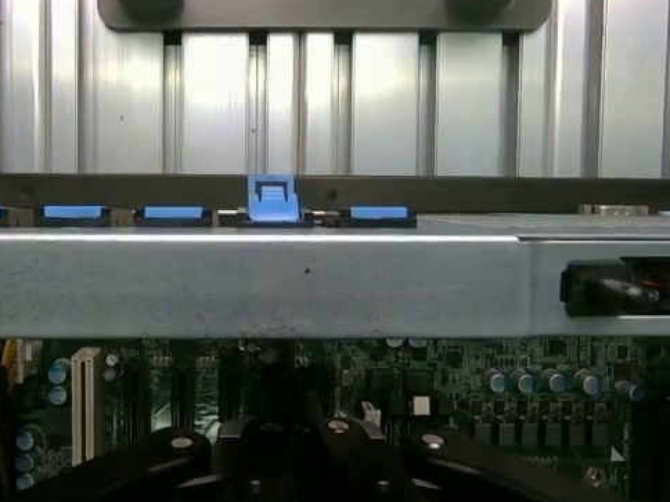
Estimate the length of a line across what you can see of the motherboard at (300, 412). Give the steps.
Real span ≈ 27.1 cm
Edge pixels: (19, 409), (629, 416)
Span in pixels = √((629 − 19)² + (416 − 409)²) = 610 px
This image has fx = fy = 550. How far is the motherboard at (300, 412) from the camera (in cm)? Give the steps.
Distance from the camera = focal length × real span / span in pixels = 550 × 27.1 / 610 = 24.4 cm
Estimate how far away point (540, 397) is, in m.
0.240
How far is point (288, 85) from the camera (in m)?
0.254
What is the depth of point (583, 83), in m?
0.256
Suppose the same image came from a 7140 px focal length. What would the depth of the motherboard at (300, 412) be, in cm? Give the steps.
Distance from the camera = focal length × real span / span in pixels = 7140 × 27.1 / 610 = 317.2 cm
